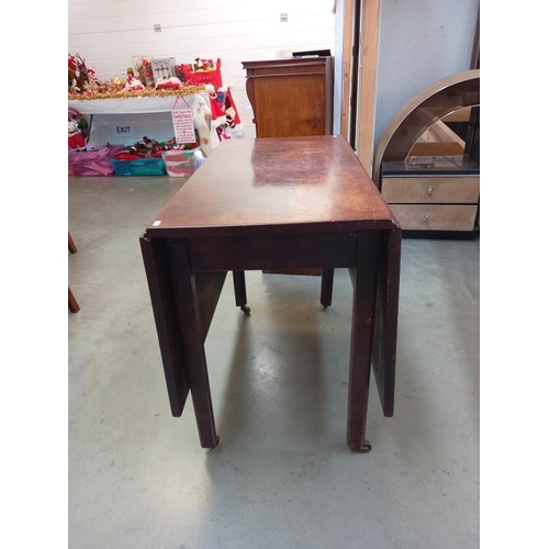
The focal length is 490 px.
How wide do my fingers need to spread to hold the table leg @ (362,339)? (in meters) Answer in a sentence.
The true width of the table leg @ (362,339) is 0.05 meters.

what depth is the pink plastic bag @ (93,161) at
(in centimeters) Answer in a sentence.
The distance from the camera to the pink plastic bag @ (93,161) is 451 centimeters.

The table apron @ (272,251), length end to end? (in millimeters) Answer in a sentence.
The estimate for the length of the table apron @ (272,251) is 469 millimeters.

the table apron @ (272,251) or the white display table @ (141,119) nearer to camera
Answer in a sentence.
Weighing the table apron @ (272,251) against the white display table @ (141,119) for camera distance, the nearer is the table apron.

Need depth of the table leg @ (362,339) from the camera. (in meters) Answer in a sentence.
The estimated depth of the table leg @ (362,339) from the camera is 1.32 meters.

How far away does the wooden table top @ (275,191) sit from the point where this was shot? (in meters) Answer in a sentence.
In this image, the depth of the wooden table top @ (275,191) is roughly 1.36 meters.

